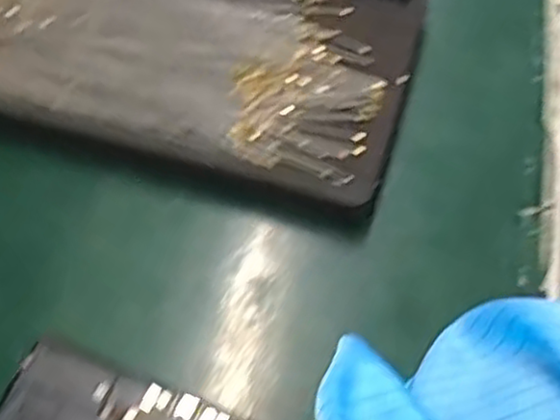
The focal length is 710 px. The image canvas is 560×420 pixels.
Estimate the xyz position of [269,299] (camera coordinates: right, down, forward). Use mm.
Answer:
(-5, 43, 339)

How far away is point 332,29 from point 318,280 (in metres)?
0.15

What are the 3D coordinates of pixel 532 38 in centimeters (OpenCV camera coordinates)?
(14.5, -9.9, 42.8)

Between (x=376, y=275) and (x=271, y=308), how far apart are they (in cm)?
5.4

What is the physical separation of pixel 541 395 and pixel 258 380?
6.31 inches

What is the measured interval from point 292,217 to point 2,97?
6.62 inches

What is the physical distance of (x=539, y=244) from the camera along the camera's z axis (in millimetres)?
361

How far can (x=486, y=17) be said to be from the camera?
43.5 cm

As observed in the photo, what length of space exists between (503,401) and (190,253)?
0.616 ft

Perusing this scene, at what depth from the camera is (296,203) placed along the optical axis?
1.145ft

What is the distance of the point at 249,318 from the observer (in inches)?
13.28

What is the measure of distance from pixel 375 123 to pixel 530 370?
201mm

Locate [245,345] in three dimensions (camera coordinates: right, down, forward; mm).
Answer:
(-16, 64, 333)

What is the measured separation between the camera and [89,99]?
37.1 cm

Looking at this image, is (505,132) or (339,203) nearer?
(339,203)

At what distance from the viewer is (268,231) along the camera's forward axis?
0.35 metres

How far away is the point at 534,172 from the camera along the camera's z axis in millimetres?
383

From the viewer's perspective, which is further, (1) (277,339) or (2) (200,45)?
(2) (200,45)

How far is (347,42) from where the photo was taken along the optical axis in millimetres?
402

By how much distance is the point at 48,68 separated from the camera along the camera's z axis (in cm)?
37.9

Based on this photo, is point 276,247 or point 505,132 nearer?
point 276,247
